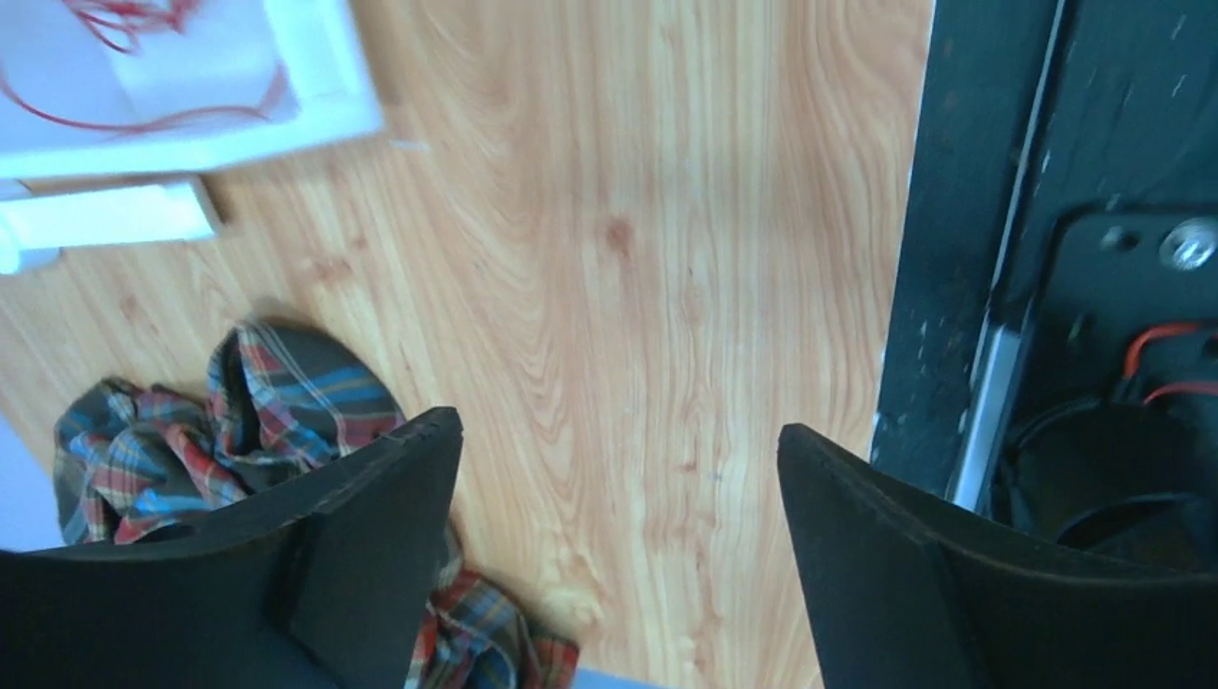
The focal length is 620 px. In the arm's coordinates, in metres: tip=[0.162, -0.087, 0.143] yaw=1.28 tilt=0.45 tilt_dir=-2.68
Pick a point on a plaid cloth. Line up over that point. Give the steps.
Plaid cloth: pixel (163, 455)
Spot straight below the gripper: (725, 235)
Gap right in the image ≈ -0.330 m
Gap up in the image ≈ -0.170 m
Image right, in the arm's axes = (cos(yaw), sin(yaw)) = (cos(1.28), sin(1.28)) = (0.287, 0.958)
Image up, in the arm's axes = (-sin(yaw), cos(yaw)) = (-0.958, 0.287)
Move = gap right · image right + gap up · image up = -0.330 · (0.287, 0.958) + (-0.170) · (-0.958, 0.287) = (0.068, -0.365) m
Target = tip + move = (0.162, -0.087) + (0.068, -0.365) = (0.230, -0.452) m
Distance to move = √(0.068² + (-0.365)²) = 0.371 m
Already lined up (within 0.02 m)? 0.371 ≥ 0.02, so no
